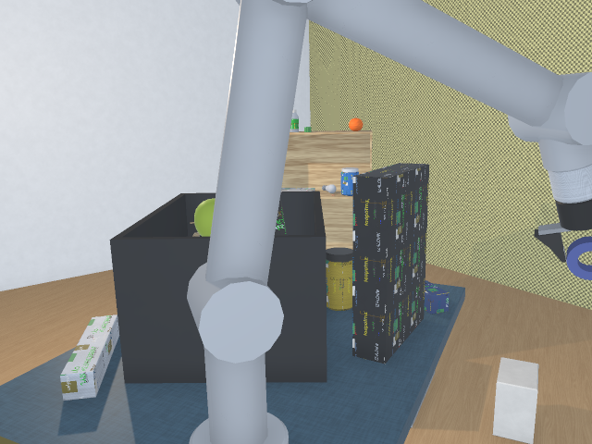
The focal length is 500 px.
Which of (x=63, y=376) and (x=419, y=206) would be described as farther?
(x=419, y=206)

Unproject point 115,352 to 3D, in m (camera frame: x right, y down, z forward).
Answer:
(-0.303, 0.219, 0.845)

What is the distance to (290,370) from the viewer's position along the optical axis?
0.738 metres

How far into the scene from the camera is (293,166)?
2470mm

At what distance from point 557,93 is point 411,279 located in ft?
1.272

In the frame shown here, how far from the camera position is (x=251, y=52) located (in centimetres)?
46.6

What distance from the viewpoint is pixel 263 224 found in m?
0.496

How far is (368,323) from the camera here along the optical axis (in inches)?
31.09

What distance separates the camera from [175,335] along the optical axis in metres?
0.730

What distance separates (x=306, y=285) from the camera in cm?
70.9

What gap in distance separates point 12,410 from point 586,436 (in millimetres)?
2094

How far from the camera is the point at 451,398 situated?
2.266 meters

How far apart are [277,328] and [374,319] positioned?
0.313m

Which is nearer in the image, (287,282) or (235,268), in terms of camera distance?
(235,268)

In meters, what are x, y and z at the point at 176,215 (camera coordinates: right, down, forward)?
(-0.238, -0.012, 1.005)

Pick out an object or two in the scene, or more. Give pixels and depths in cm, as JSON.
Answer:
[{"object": "jar", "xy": [339, 278], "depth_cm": 98.0}, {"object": "box", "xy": [90, 359], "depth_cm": 74.0}]

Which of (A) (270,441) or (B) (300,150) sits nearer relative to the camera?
(A) (270,441)

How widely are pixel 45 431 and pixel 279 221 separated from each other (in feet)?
1.629
